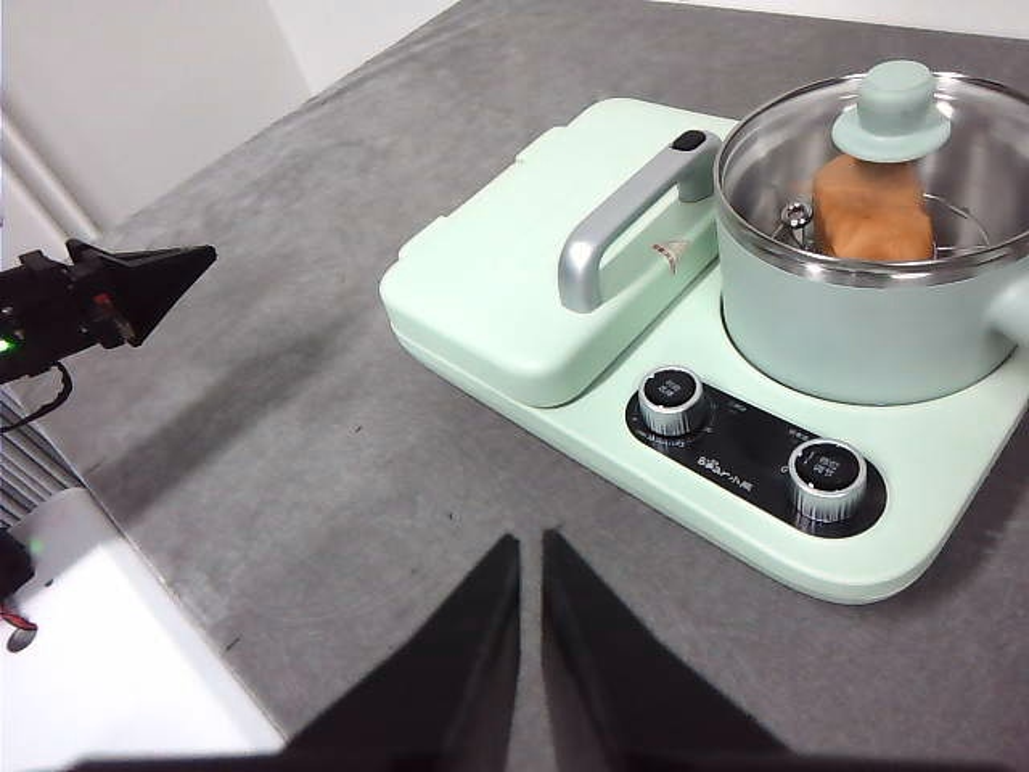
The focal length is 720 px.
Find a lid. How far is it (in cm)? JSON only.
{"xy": [877, 116], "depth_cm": 31.7}
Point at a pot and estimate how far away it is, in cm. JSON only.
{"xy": [848, 330], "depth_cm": 33.0}
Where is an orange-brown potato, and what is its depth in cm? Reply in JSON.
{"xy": [870, 208], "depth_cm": 33.7}
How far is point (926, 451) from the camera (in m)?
0.341
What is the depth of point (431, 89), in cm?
85.1
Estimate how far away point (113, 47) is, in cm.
130.9
